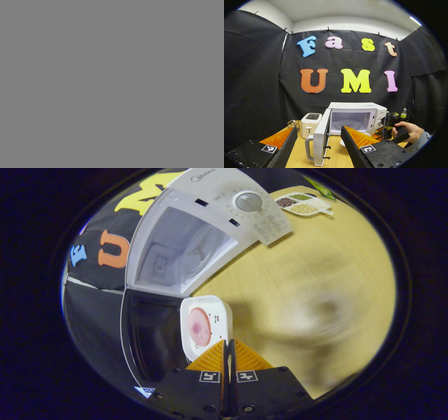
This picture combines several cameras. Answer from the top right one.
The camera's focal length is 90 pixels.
> What depth would a depth sensor at the camera report for the surface at x=370, y=108?
A. 5.3 inches
B. 19.7 inches
C. 10.2 inches
B. 19.7 inches
> Which one is closer up, the surface at x=343, y=63 or the surface at x=271, y=92?
A. the surface at x=271, y=92
B. the surface at x=343, y=63
A. the surface at x=271, y=92
> how far away is the surface at x=378, y=80 from the camera in this shot
A. 35.4 inches
B. 23.8 inches
C. 10.7 inches
D. 16.0 inches
A. 35.4 inches
> Who's closer to the camera, the surface at x=259, y=144 or the surface at x=381, y=39?
A. the surface at x=381, y=39
B. the surface at x=259, y=144
B. the surface at x=259, y=144
